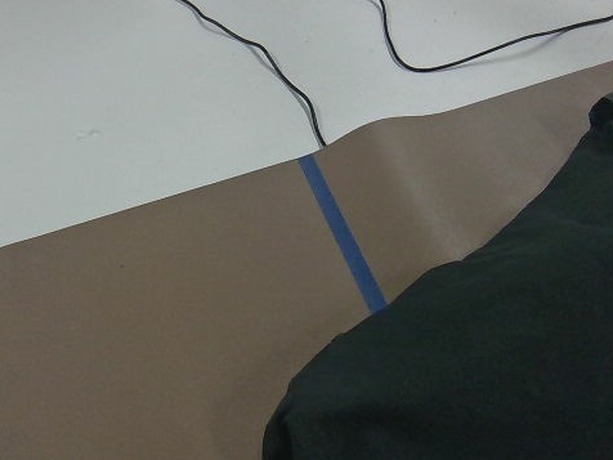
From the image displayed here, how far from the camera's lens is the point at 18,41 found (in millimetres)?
651

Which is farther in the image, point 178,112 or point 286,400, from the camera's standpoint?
point 178,112

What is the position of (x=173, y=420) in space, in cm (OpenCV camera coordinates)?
(-6.6, 9.5, 29.4)

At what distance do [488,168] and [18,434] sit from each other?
0.305 meters

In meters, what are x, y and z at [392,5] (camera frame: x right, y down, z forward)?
(0.091, -0.240, 0.650)

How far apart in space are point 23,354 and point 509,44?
1.703 ft

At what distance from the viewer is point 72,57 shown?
629mm

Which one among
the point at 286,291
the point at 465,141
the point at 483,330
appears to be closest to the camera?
the point at 483,330

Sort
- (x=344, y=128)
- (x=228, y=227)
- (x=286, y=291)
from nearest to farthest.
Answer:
(x=286, y=291) < (x=228, y=227) < (x=344, y=128)

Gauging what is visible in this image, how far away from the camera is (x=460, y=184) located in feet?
1.213

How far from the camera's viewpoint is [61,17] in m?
0.675

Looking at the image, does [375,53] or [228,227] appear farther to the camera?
[375,53]

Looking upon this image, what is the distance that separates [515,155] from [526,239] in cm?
8.2

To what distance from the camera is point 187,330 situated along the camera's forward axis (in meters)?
0.322

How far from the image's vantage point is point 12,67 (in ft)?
2.051

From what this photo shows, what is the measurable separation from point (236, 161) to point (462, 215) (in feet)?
0.778

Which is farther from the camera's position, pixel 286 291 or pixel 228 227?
pixel 228 227

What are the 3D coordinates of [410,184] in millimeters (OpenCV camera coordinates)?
(63, -27, 370)

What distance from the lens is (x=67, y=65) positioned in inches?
24.48

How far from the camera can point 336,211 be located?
362 mm

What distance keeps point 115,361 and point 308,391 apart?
0.369ft

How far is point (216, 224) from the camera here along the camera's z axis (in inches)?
14.21

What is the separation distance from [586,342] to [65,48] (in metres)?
0.590
